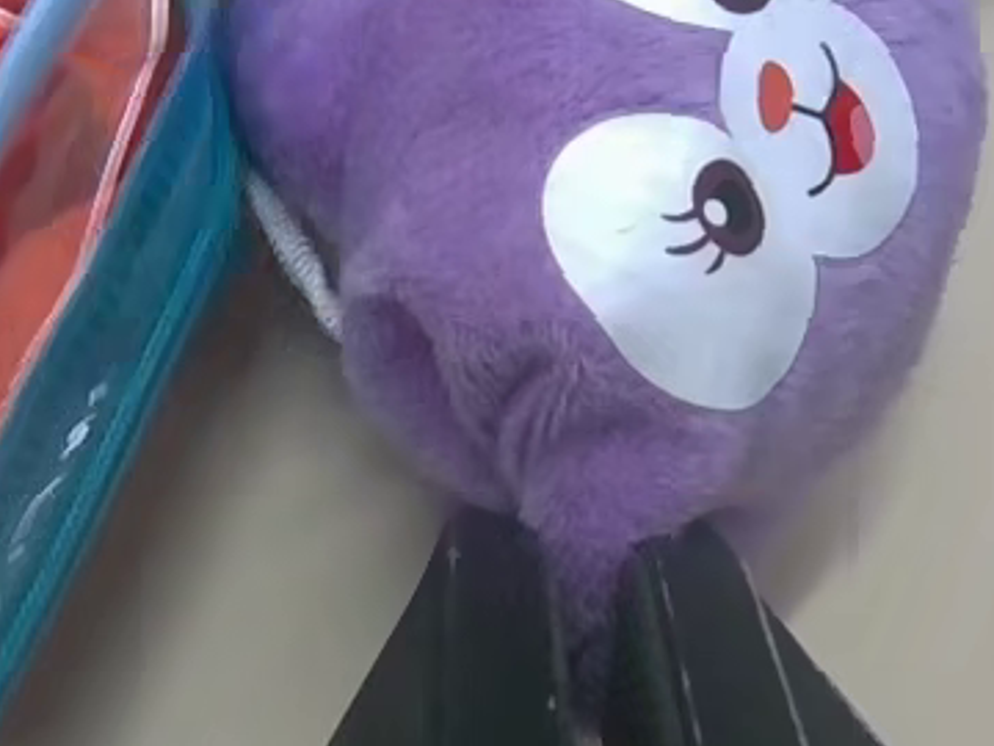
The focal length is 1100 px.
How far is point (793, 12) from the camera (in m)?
0.108
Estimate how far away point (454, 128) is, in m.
0.104
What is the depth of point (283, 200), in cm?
13.2
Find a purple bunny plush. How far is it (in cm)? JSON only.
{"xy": [625, 158], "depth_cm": 9.8}
